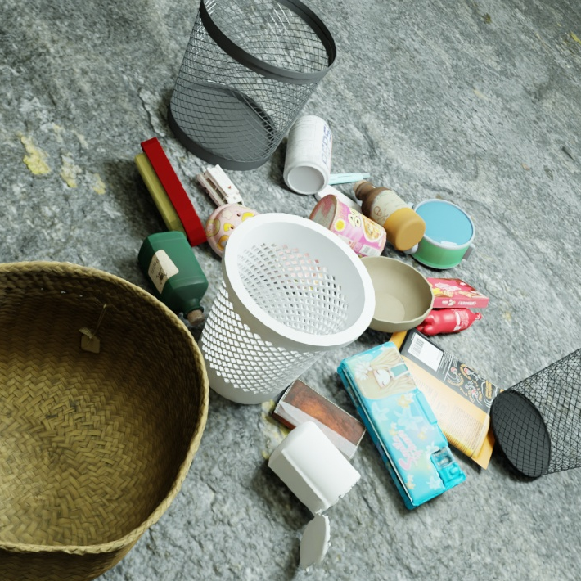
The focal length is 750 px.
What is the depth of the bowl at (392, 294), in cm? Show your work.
Edge pixels: (391, 258), (391, 333)
Real size ≈ 12.0 cm
Size in the image = 333 - 258 = 75 px
Distance = focal length * real size / size in the image = 750 * 12.0 / 75 = 120.0 cm
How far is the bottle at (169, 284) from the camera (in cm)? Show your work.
Edge pixels: (152, 234), (201, 325)
Real size ≈ 14.0 cm
Size in the image = sqrt((201 - 152)^2 + (325 - 234)^2) = 103 px
Distance = focal length * real size / size in the image = 750 * 14.0 / 103 = 101.9 cm
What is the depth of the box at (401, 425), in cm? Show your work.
Edge pixels: (363, 351), (437, 496)
Real size ≈ 23.0 cm
Size in the image = sqrt((437 - 363)^2 + (496 - 351)^2) = 163 px
Distance = focal length * real size / size in the image = 750 * 23.0 / 163 = 105.8 cm
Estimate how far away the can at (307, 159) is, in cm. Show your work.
Edge pixels: (313, 115), (304, 195)
Real size ≈ 14.0 cm
Size in the image = sqrt((313 - 304)^2 + (195 - 115)^2) = 81 px
Distance = focal length * real size / size in the image = 750 * 14.0 / 81 = 129.6 cm
